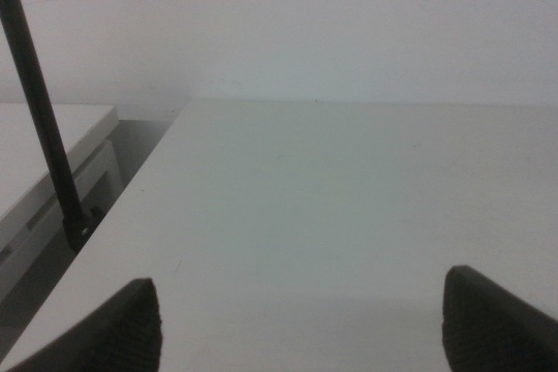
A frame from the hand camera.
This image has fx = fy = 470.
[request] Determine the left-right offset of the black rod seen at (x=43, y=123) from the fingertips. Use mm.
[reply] 230 left
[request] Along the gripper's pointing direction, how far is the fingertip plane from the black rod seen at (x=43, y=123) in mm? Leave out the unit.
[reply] 327
